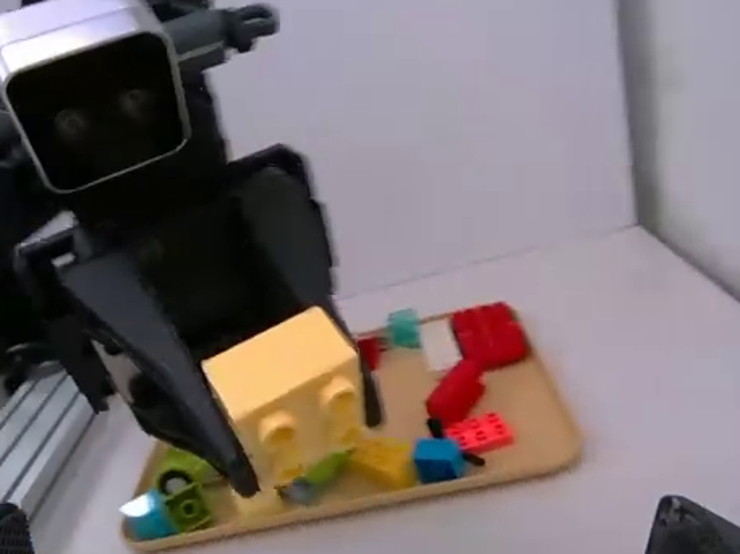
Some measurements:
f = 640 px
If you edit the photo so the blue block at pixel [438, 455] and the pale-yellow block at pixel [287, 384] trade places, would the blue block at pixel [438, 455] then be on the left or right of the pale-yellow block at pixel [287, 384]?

left

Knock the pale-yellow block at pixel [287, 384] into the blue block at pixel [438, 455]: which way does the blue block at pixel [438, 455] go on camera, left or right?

right

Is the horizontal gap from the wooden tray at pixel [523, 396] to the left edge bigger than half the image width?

yes

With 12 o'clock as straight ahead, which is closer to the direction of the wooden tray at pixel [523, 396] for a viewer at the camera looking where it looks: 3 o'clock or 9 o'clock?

3 o'clock

